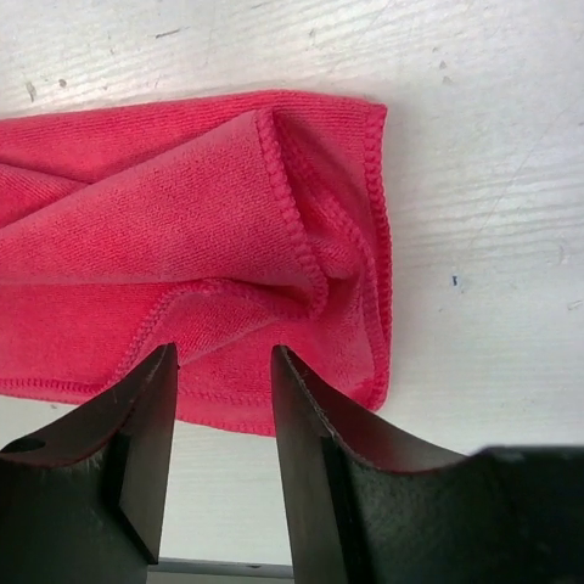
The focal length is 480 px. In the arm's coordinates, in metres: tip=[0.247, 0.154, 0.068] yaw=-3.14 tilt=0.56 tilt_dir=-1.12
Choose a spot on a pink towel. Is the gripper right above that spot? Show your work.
Pink towel: at (13, 256)
Spot straight below the gripper: (246, 316)
Offset right in the picture ≈ -0.088 m
Offset up in the picture ≈ 0.020 m
Picture right, in the arm's axes = (cos(yaw), sin(yaw)) = (cos(-3.14), sin(-3.14)) = (-1.000, -0.002)
Picture up, in the arm's axes = (-sin(yaw), cos(yaw)) = (0.002, -1.000)
Move = offset right · picture right + offset up · picture up = -0.088 · (-1.000, -0.002) + 0.020 · (0.002, -1.000) = (0.088, -0.020) m
Goal = tip + move = (0.247, 0.154) + (0.088, -0.020) = (0.335, 0.134) m
Distance to move = √(0.088² + (-0.020)²) = 0.090 m
Lined up (within 0.02 m)? 0.090 ≥ 0.02, so no
